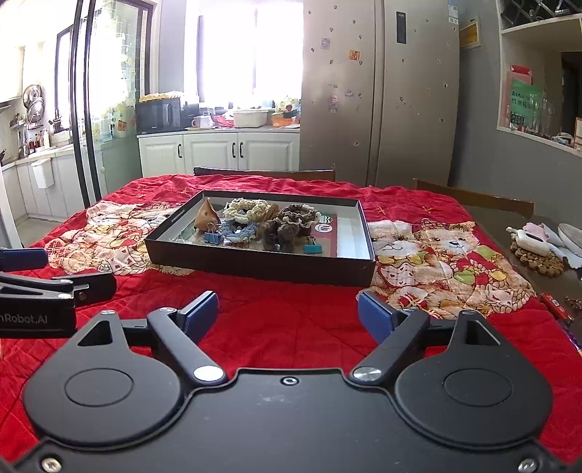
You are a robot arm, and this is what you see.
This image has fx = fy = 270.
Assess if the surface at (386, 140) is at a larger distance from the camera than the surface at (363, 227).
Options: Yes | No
Yes
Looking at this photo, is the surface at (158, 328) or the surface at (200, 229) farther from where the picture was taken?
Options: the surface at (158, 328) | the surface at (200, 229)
the surface at (200, 229)
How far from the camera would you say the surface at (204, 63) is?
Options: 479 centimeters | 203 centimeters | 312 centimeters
203 centimeters
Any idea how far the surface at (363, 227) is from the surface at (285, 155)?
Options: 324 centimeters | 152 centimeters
152 centimeters
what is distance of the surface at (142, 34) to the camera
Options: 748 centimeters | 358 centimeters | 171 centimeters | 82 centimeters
171 centimeters
